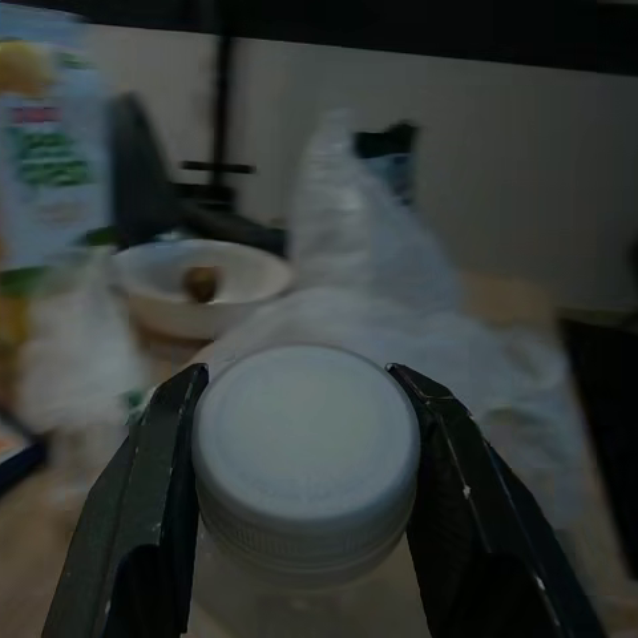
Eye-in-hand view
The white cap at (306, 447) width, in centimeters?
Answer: Around 3.3 centimeters, I'd say.
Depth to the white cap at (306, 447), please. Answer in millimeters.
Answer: Estimated at 81 millimeters.
